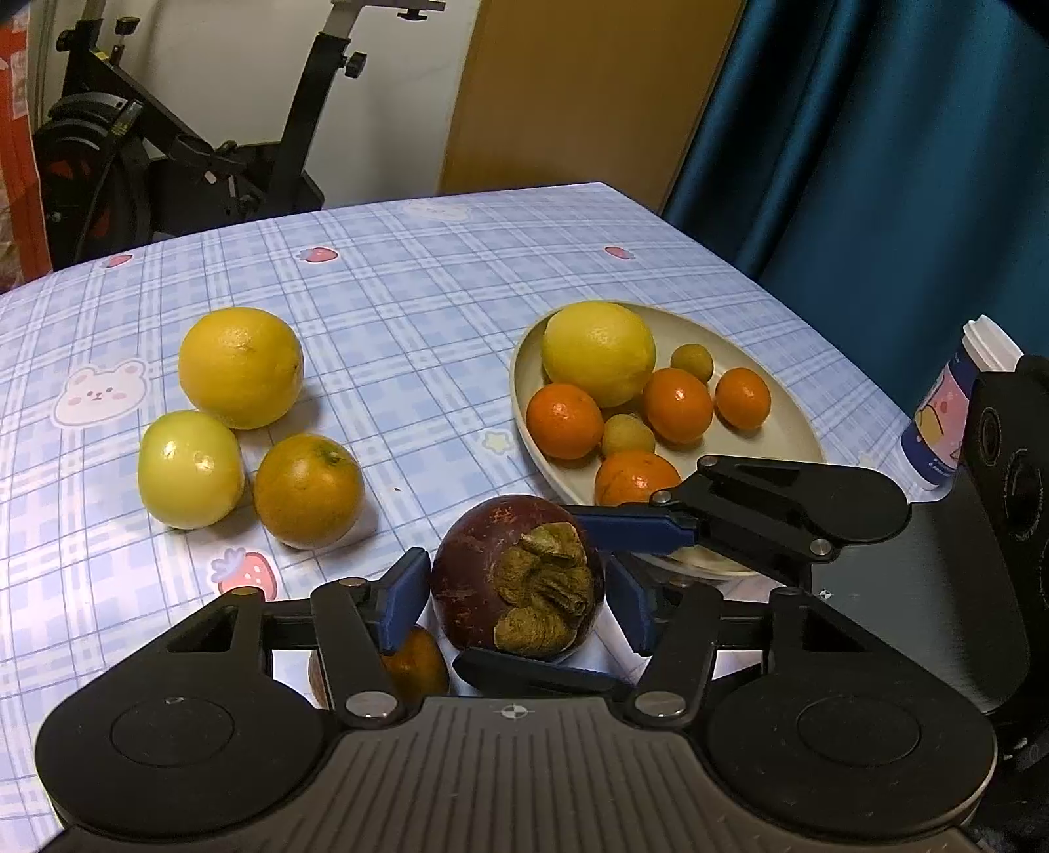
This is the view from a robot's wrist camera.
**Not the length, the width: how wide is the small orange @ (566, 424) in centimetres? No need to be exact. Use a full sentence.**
The width across the small orange @ (566, 424) works out to 3 cm.

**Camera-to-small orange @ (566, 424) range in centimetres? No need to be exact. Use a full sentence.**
In camera coordinates, the small orange @ (566, 424) has a depth of 22 cm.

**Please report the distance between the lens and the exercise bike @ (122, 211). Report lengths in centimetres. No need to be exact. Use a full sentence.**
Along the camera's viewing axis, the exercise bike @ (122, 211) is 71 cm out.

